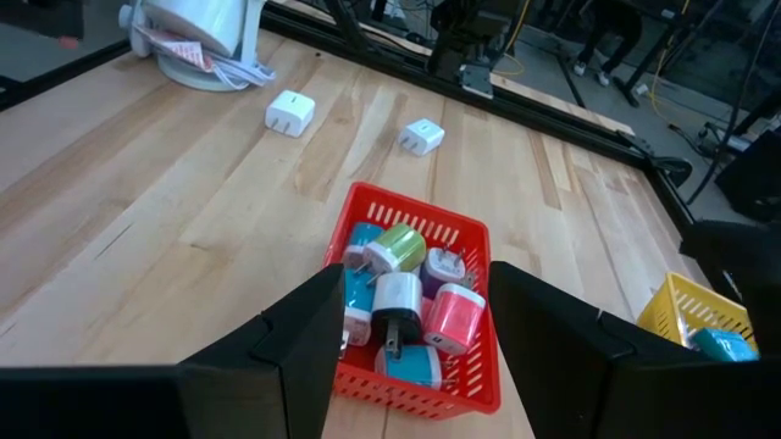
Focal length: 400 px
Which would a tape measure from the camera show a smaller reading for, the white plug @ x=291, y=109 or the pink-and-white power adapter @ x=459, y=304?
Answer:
the pink-and-white power adapter
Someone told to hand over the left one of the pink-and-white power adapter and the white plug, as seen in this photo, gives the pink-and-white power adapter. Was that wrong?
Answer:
yes
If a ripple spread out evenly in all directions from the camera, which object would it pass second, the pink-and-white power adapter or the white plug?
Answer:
the white plug
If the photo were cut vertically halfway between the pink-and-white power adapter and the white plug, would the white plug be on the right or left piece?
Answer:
left
